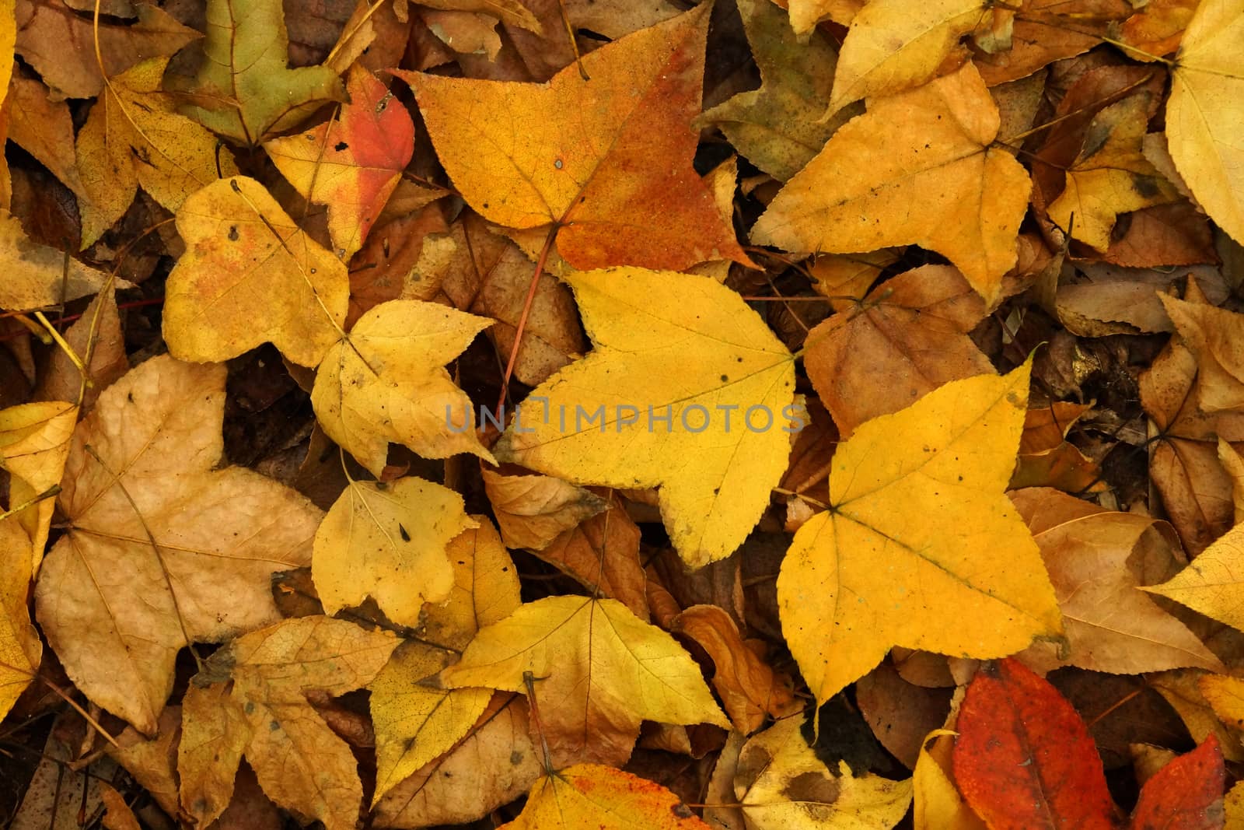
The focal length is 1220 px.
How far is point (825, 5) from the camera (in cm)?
26.4
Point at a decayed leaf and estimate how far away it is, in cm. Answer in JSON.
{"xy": [162, 539], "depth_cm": 27.2}
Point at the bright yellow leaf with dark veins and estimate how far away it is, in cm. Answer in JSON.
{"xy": [920, 541], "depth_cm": 25.8}
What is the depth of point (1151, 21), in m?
0.276
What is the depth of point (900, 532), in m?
0.260
